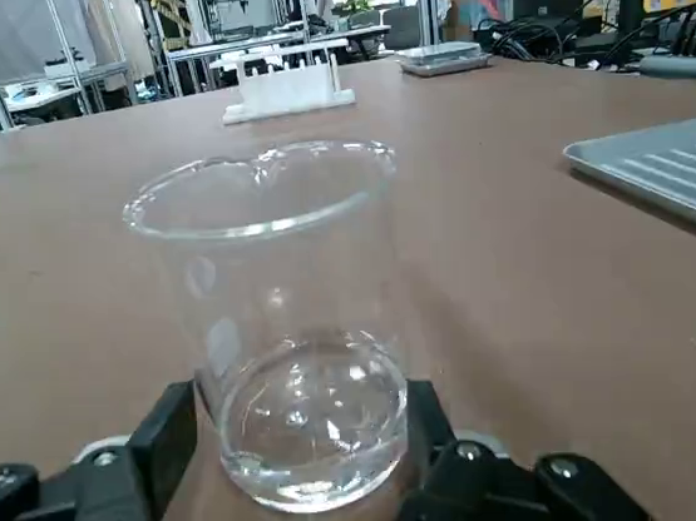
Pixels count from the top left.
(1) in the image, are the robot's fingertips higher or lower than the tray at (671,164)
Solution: The robot's fingertips are lower in the image.
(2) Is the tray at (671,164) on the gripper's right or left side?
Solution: Right, that's it.
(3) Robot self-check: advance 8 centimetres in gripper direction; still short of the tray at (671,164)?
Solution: yes
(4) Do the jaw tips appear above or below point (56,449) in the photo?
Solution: The jaw tips appear above point (56,449) in the photo.
